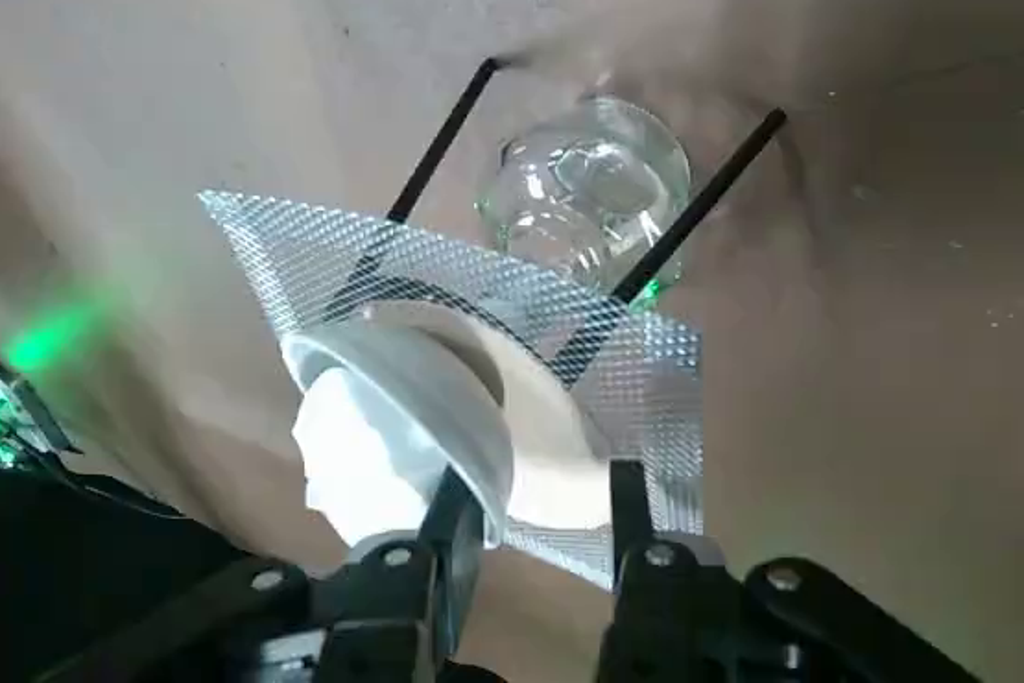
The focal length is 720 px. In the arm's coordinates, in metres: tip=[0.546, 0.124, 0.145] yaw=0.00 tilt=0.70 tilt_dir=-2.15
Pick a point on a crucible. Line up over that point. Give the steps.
Crucible: at (410, 407)
Spot straight below the gripper: (574, 445)
Offset right in the image ≈ -0.025 m
Offset up in the image ≈ 0.027 m
Image right, in the arm's axes = (cos(yaw), sin(yaw)) = (cos(0.00), sin(0.00)) = (1.000, 0.000)
Image up, in the arm's axes = (-sin(yaw), cos(yaw)) = (0.000, 1.000)
Move = offset right × image right + offset up × image up = -0.025 × (1.000, 0.000) + 0.027 × (0.000, 1.000) = (-0.025, 0.027) m
New position = tip + move = (0.546, 0.124) + (-0.025, 0.027) = (0.521, 0.151) m
Distance to move = √((-0.025)² + 0.027²) = 0.037 m
Lined up already (within 0.02 m)? 0.037 ≥ 0.02, so no
